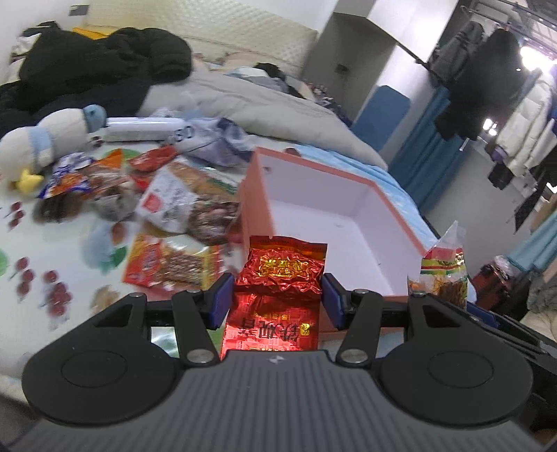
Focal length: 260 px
Could you estimate how far the pink box near [393, 209] is from the camera (cm)? Format: JSON
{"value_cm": 52.3}
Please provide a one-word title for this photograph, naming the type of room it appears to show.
Bedroom
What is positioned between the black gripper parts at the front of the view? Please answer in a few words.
A shiny red packet
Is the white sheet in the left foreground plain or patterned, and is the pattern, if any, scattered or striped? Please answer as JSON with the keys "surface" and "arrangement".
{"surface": "patterned", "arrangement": "scattered"}
how far apart the pink box near [393, 209] and the point near [143, 129]
Measure in cm. Format: JSON
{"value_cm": 60.9}
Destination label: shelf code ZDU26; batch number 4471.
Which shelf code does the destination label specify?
Shelf code ZDU26
